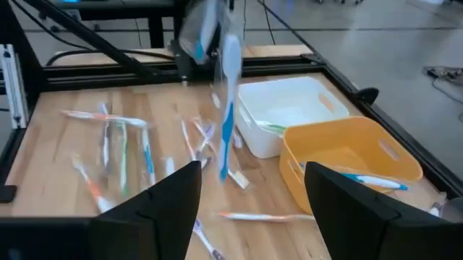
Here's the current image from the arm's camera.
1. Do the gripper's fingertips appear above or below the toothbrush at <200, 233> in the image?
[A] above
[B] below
A
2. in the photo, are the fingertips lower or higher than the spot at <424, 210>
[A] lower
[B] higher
B
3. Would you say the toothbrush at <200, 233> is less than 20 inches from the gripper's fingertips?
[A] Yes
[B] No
A
